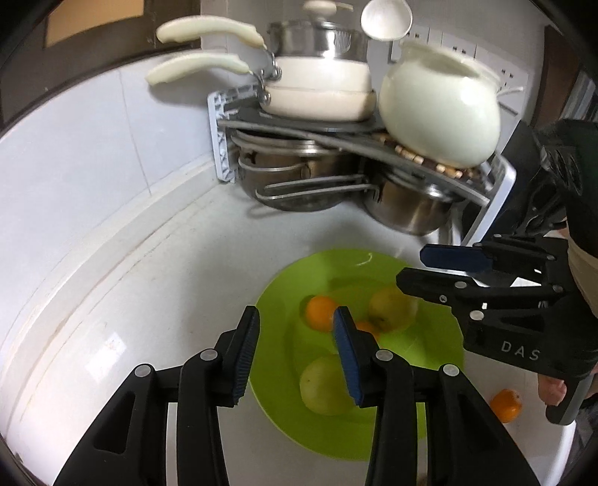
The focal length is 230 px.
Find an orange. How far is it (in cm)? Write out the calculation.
Location: (320, 307)
Edge pixels: (315, 329), (325, 296)
Size in the image = sqrt((325 - 315)^2 + (329 - 296)^2) = 34 px
True size ≈ 3.2 cm
Distance = focal length * true size / size in the image = 230 * 3.2 / 34 = 21.6 cm
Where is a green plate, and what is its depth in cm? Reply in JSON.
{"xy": [347, 276], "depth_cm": 25.2}
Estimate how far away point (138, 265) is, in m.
0.259
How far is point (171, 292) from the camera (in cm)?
23.7
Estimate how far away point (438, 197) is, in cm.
24.9
